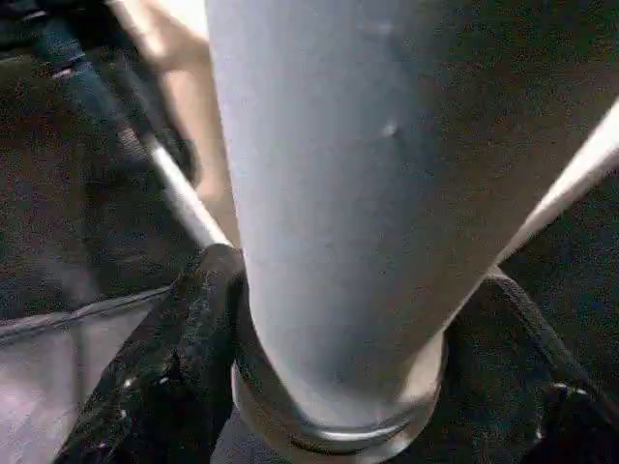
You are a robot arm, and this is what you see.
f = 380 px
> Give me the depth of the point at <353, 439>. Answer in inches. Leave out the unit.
3.5
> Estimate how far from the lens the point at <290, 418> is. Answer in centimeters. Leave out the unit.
9.1
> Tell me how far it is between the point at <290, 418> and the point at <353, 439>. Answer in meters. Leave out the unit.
0.016
